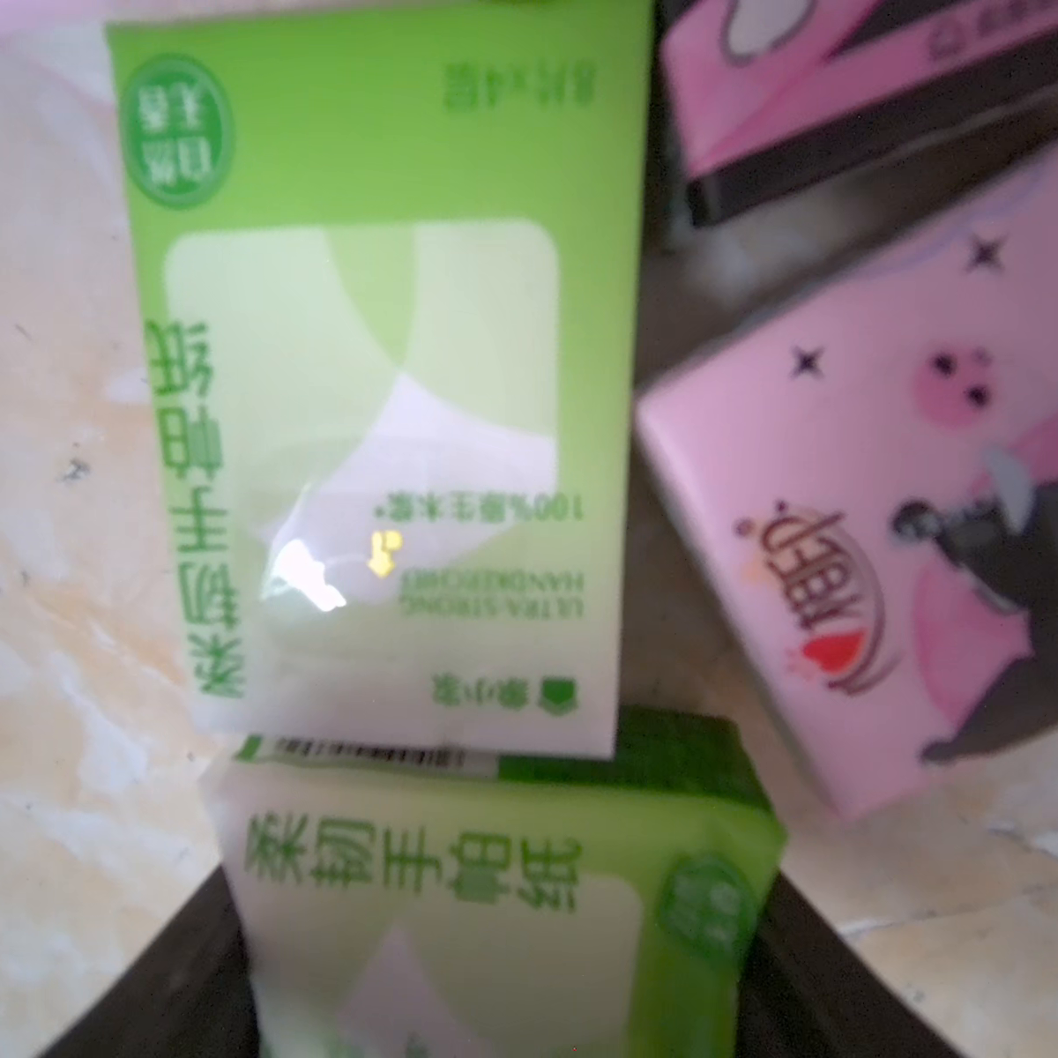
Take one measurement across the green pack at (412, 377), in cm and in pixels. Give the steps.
True size ≈ 5.0 cm
Edges: (148, 377), (629, 377)
Size in the image = 629 - 148 = 481 px
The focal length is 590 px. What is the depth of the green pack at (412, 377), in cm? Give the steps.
Depth = focal length * true size / size in the image = 590 * 5.0 / 481 = 6.1 cm
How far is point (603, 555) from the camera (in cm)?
6.2
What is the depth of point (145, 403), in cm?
8.9
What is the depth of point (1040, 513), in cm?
5.7
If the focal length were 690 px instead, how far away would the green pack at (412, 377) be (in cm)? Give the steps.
Depth = focal length * true size / size in the image = 690 * 5.0 / 481 = 7.2 cm
